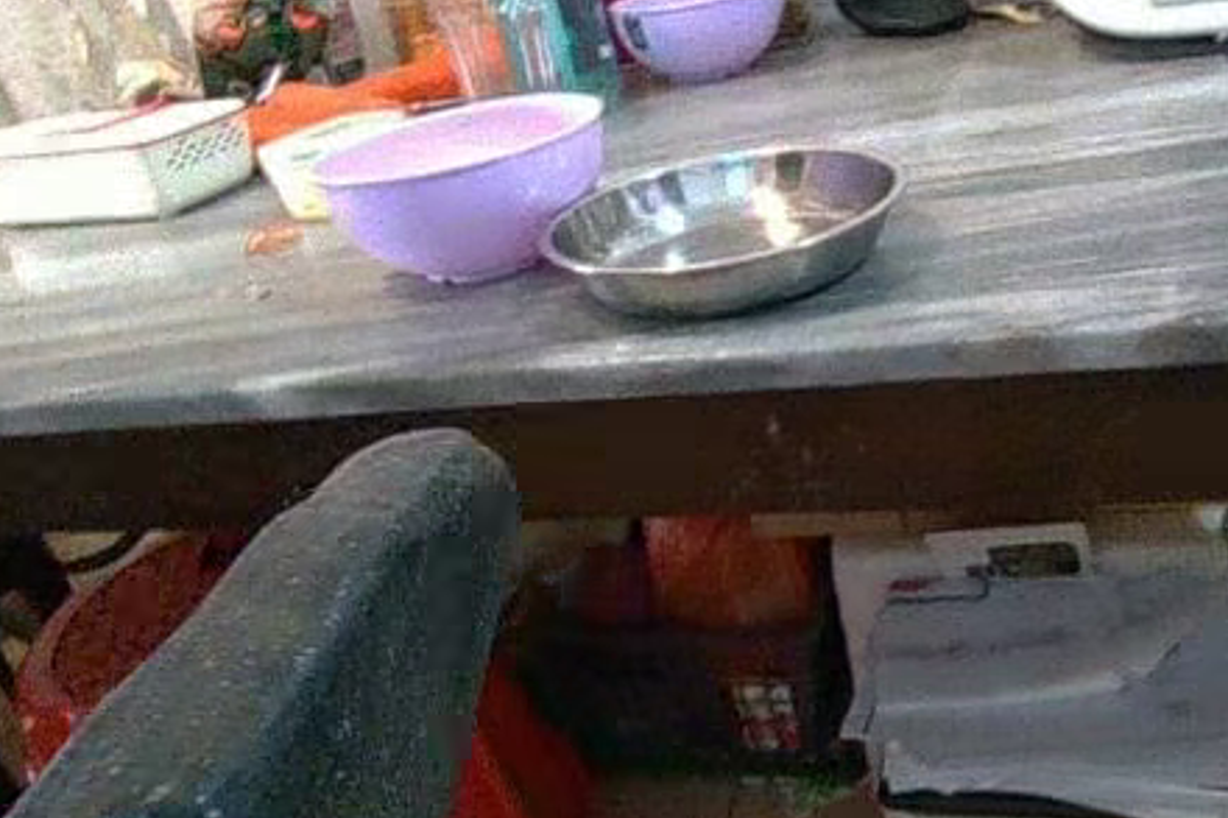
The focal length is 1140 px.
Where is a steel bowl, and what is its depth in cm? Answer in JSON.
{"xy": [724, 227], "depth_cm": 50.2}
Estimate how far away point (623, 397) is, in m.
0.42
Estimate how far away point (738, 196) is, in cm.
50.3
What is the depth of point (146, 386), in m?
0.47
